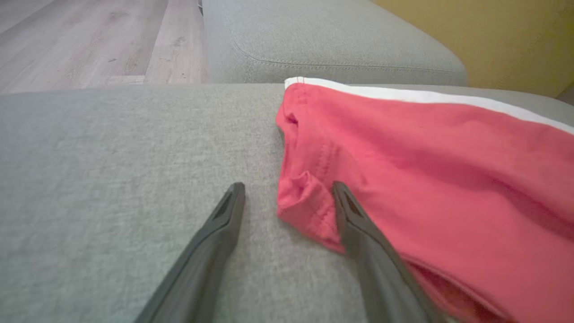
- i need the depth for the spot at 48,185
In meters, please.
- around 0.099 m
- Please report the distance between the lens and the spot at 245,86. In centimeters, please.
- around 20.1 cm
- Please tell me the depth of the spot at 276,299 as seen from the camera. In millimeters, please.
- around 80 mm
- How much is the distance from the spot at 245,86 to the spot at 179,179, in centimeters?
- around 12.2 cm
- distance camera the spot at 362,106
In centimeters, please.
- around 15.7 cm
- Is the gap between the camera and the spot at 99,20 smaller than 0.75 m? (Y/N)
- N
